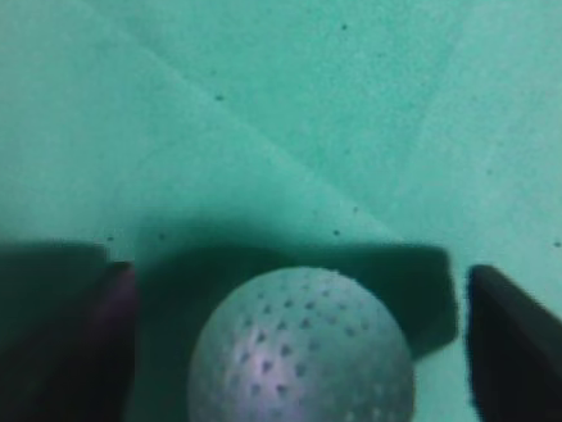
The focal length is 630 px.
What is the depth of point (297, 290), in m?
0.11
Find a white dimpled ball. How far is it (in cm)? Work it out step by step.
Pixel: (303, 363)
Opposite edges: (191, 360), (411, 360)
Apparent size = 411 - 191 = 220 px
Physical size ≈ 4.0 cm
Distance = focal length * physical size / apparent size = 630 * 4.0 / 220 = 11.5 cm
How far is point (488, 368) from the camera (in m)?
0.10
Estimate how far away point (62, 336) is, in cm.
8.7
